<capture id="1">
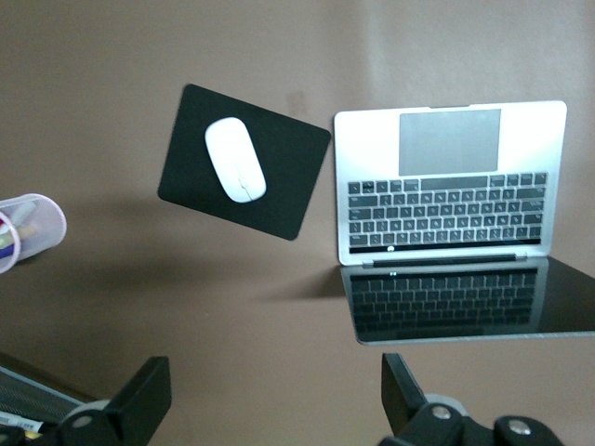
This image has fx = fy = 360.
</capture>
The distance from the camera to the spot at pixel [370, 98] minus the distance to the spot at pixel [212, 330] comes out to -8 cm.
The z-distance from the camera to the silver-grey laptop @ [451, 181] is 49 cm.
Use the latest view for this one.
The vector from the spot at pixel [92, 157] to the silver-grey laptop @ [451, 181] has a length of 50 cm.
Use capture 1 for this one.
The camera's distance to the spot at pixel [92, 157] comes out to 50 cm.
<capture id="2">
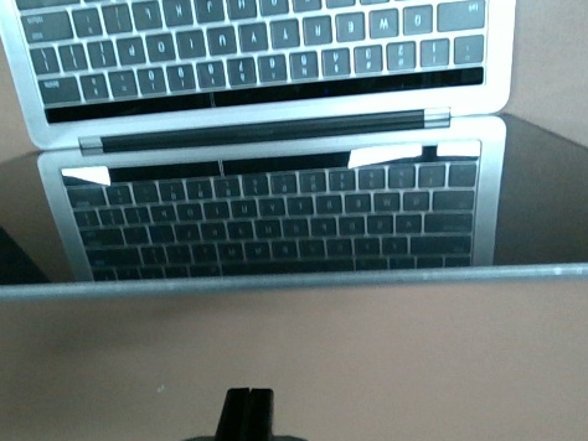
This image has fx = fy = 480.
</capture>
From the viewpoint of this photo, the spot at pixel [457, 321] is 34 cm away.
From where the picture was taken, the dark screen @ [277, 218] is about 31 cm away.
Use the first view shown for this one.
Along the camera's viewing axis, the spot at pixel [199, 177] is 50 cm out.
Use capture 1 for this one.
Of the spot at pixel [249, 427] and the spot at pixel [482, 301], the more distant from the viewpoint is the spot at pixel [249, 427].
